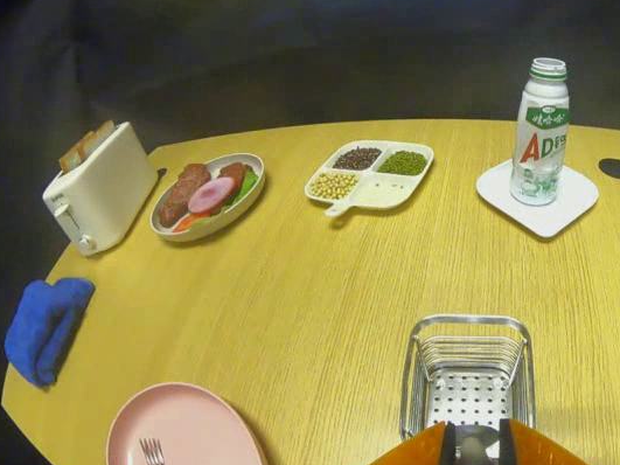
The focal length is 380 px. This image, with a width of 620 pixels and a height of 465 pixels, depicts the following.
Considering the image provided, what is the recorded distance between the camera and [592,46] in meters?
0.42

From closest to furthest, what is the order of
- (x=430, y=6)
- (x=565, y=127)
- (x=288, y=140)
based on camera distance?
(x=565, y=127)
(x=430, y=6)
(x=288, y=140)

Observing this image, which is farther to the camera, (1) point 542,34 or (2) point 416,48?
(2) point 416,48

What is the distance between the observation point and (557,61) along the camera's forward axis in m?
0.29

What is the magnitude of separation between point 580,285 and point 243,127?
2.489 feet

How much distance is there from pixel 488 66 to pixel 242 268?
0.51 metres

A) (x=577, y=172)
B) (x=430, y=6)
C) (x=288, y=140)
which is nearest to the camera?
(x=577, y=172)

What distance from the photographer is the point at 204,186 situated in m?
0.58

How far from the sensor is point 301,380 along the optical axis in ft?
1.00

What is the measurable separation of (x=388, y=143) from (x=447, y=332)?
37.3 centimetres

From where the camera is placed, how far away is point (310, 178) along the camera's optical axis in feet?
1.85

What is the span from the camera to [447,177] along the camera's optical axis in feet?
1.55

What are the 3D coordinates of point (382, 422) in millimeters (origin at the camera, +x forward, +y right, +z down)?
(252, 42, 161)

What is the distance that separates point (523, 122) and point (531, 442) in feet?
1.11

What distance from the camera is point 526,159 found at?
1.127ft

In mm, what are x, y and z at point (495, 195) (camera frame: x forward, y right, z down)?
(400, 208, -52)

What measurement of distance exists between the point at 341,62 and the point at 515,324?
2.057 ft

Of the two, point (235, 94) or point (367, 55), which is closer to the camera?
point (367, 55)

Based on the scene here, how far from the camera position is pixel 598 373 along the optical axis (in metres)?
0.21

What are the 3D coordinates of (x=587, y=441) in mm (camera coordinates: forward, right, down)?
(172, 174, 167)

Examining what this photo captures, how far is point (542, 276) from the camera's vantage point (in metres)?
0.30

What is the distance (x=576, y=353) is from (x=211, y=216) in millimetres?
471
